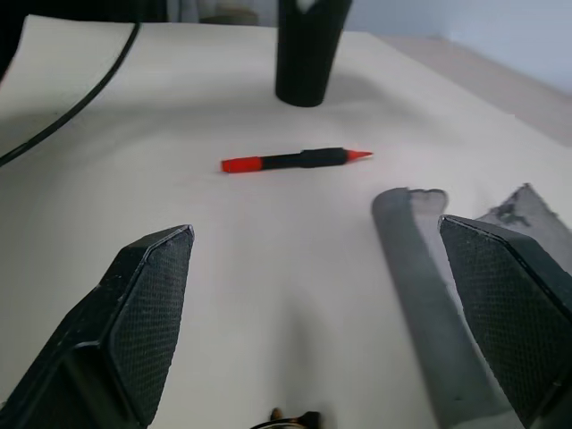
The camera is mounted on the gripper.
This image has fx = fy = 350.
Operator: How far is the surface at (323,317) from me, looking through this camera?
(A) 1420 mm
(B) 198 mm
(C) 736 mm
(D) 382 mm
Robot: B
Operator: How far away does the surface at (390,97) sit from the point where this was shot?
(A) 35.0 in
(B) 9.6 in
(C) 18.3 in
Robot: C
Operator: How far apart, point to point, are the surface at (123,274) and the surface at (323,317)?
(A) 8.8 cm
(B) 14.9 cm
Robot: B
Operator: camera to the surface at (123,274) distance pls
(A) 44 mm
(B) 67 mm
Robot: B
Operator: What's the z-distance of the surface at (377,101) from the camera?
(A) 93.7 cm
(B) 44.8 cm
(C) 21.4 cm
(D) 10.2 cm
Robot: B
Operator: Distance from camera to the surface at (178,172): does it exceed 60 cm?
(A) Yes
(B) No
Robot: B
